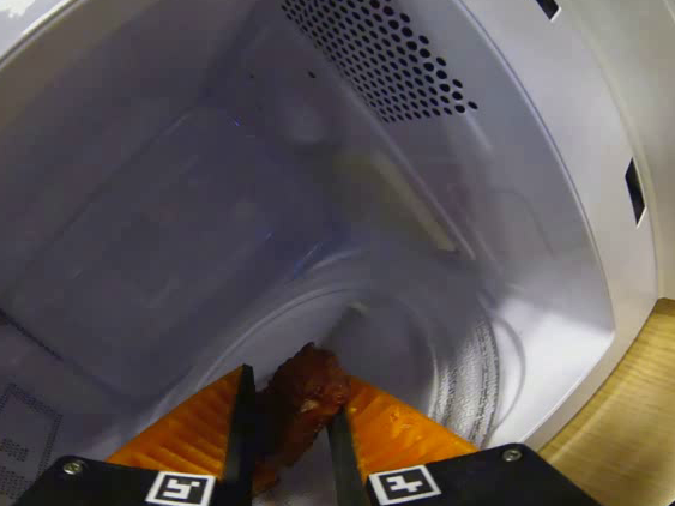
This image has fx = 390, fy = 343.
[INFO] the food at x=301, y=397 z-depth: 118 millimetres
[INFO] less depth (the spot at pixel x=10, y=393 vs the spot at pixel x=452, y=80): The spot at pixel x=452, y=80
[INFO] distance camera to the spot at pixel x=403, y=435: 99 millimetres
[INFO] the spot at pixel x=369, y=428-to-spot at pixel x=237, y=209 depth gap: 157 millimetres
